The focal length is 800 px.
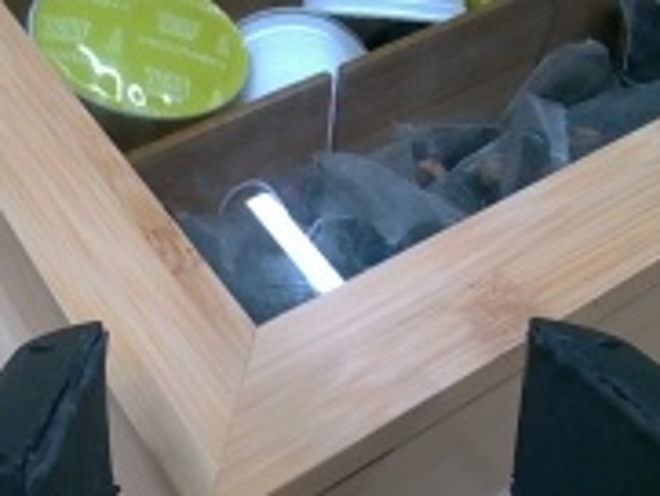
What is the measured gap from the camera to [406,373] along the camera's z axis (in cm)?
12.2

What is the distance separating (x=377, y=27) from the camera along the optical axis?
22.1 centimetres

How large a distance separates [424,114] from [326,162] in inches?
1.98

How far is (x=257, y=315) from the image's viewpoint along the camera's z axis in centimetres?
15.2

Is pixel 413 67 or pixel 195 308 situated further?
pixel 413 67

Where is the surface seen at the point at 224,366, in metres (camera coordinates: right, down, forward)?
(-0.017, 0.018, 0.121)

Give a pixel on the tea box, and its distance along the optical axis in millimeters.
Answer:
(388,377), 122 millimeters

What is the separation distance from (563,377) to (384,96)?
11.5 cm

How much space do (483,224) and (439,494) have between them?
0.059m

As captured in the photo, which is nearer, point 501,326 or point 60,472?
point 60,472

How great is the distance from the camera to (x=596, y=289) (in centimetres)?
12.2

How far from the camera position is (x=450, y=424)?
0.403ft

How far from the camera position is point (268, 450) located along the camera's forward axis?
0.113m

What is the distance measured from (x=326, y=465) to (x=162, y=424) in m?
0.025

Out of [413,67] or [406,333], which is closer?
[406,333]

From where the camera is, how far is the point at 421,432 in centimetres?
11.2

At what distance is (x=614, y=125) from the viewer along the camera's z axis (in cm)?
20.9

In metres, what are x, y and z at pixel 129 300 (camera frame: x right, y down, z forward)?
(-0.031, 0.008, 0.118)
